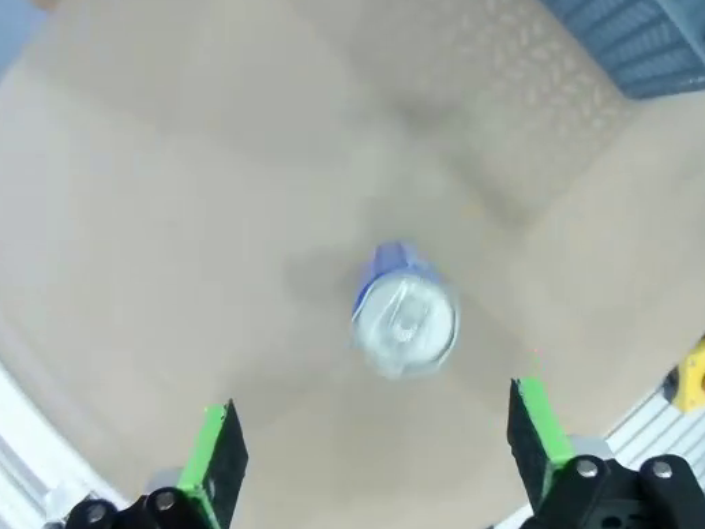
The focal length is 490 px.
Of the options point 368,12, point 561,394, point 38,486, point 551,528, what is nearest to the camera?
point 551,528

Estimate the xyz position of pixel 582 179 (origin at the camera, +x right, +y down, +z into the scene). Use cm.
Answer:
(17.5, -6.5, 34.3)

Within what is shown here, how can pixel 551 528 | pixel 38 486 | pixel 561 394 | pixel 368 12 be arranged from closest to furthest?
pixel 551 528
pixel 368 12
pixel 561 394
pixel 38 486

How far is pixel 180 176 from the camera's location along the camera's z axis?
357 mm

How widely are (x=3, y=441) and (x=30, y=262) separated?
0.201 m

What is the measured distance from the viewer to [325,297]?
36.5cm

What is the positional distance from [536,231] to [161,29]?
331 mm

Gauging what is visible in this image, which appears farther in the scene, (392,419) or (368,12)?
(392,419)

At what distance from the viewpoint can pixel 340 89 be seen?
34.2 cm

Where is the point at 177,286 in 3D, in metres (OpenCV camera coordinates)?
(-0.137, 0.018, 0.370)

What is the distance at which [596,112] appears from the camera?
334 mm

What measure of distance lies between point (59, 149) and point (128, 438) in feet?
0.848

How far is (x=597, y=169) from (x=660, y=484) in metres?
0.309

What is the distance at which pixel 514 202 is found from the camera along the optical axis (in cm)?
34.8

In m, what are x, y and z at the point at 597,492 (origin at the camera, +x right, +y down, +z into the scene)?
(0.052, 0.049, 0.089)

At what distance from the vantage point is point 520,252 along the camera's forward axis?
35.3 centimetres

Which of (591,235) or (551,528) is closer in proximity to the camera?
(551,528)

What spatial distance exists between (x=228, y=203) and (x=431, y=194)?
0.150 meters

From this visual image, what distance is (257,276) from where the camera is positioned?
0.366m

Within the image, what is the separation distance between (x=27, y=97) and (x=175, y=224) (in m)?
0.190

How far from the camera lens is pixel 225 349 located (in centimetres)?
37.5

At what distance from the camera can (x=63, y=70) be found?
34.8cm
